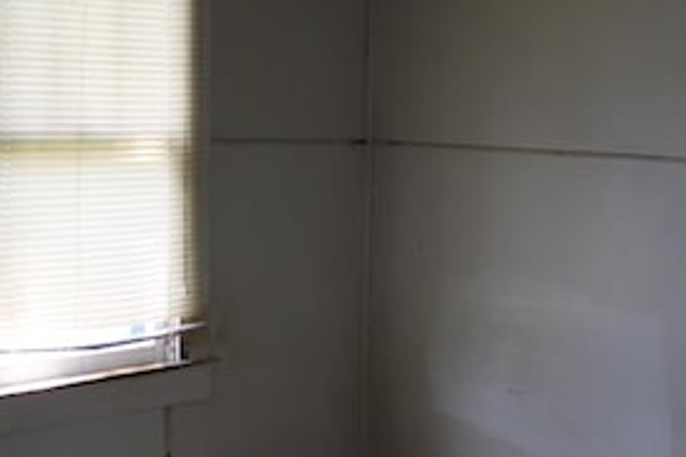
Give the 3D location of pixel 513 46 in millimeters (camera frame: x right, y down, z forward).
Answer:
(565, -602, 4427)

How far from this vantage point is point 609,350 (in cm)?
420

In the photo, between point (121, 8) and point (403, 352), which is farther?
point (403, 352)

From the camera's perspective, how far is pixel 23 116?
387 cm

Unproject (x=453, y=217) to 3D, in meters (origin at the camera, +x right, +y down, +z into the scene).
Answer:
(0.38, -0.04, 4.63)

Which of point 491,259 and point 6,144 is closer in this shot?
point 6,144

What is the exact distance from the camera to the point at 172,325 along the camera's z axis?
4.28m

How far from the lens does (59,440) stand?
13.2 feet

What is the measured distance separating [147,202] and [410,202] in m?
1.01

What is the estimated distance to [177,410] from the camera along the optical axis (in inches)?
171

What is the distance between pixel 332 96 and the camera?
473cm

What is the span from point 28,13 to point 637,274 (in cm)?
194

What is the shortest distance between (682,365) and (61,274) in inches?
73.8

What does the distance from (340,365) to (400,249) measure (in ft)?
1.56

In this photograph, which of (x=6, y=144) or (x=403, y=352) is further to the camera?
(x=403, y=352)

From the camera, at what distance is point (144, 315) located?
4.21 m

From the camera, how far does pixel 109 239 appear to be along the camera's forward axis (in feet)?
13.5

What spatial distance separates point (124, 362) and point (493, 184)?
1.34 meters

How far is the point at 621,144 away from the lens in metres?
4.15

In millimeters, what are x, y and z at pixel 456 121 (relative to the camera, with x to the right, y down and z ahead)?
(389, -366, 4601)

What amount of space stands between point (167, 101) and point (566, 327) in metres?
1.45
